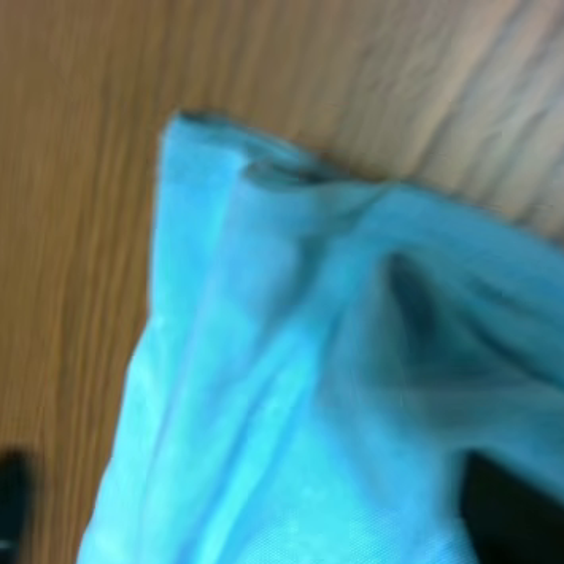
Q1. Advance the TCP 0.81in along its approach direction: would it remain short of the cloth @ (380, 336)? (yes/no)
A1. Yes.

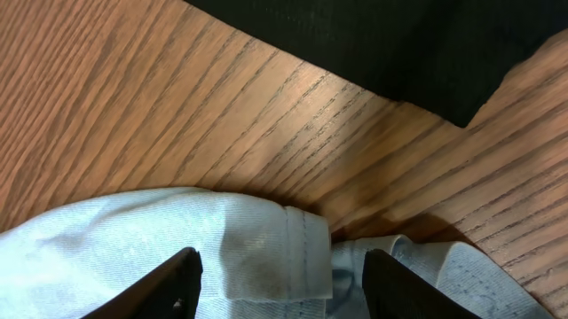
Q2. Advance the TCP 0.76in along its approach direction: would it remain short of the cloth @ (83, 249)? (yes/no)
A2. Yes.

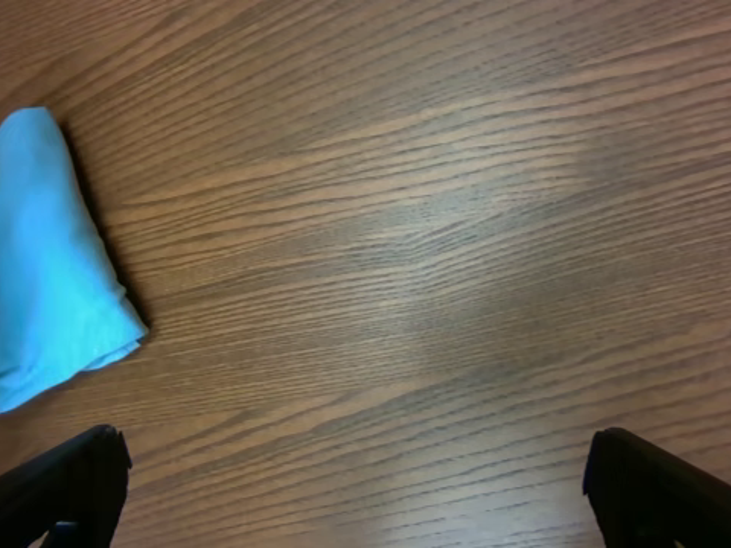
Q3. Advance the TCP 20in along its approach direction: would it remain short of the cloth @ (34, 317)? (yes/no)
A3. No.

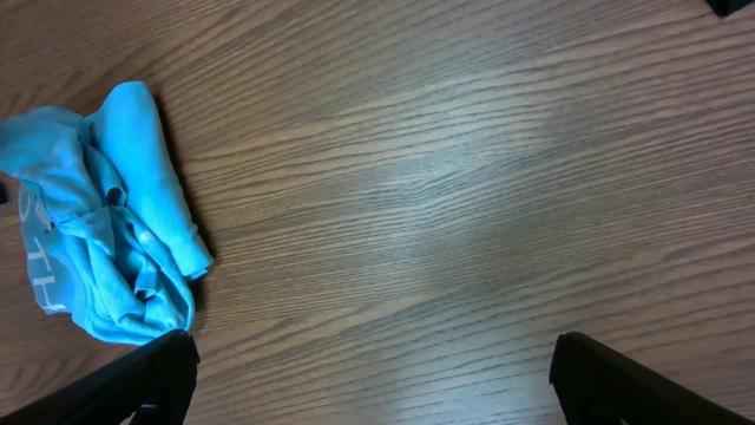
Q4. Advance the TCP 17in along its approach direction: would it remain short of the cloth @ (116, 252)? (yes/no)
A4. No.

